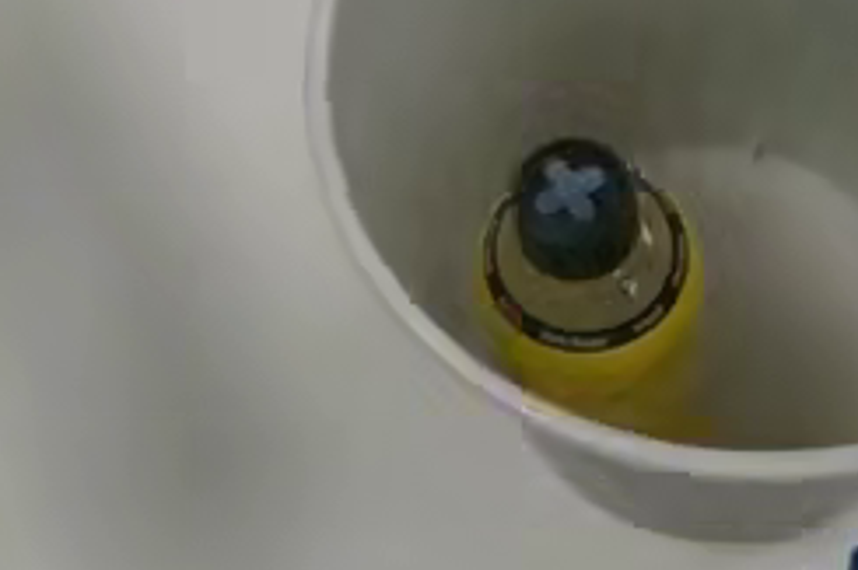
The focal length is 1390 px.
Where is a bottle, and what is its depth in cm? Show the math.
Location: (583, 281)
Endpoints: (477, 291), (698, 287)
Apparent span = sqrt((698 - 477)**2 + (291 - 287)**2) = 221 px
Actual span ~ 5.9 cm
Distance from the camera = focal length * actual span / apparent span = 1390 * 5.9 / 221 = 37.1 cm
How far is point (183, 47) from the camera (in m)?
0.635
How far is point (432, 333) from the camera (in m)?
0.308
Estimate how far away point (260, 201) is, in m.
0.594
